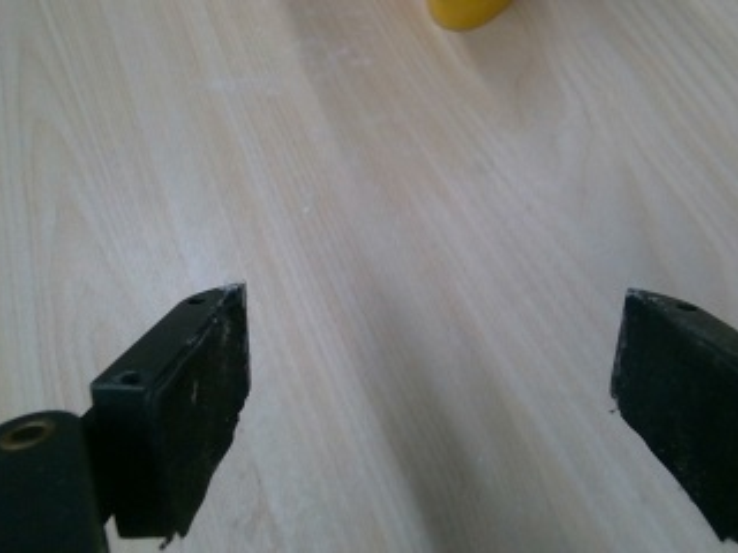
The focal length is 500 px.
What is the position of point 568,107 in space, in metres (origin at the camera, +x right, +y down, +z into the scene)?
(0.072, -0.061, 0.179)

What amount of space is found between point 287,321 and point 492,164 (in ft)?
0.293

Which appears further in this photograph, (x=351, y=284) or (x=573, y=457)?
(x=351, y=284)

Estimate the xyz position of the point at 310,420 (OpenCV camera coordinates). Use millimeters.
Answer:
(-18, 45, 157)

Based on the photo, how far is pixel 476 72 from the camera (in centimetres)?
18.8

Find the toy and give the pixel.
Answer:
(467, 10)

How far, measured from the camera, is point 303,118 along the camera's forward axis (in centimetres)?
19.1

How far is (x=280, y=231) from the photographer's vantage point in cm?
17.8

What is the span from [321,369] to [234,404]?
7.2 centimetres

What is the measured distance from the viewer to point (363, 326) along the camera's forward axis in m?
0.164

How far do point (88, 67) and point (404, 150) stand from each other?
140 mm

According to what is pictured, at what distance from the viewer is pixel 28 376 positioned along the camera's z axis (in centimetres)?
17.2

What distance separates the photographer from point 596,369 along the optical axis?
0.494ft

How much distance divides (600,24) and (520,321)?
12.3cm

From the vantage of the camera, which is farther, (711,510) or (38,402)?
(38,402)

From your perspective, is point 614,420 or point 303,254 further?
point 303,254

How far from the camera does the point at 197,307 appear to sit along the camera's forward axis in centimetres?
8.6

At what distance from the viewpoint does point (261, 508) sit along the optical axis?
0.150 m
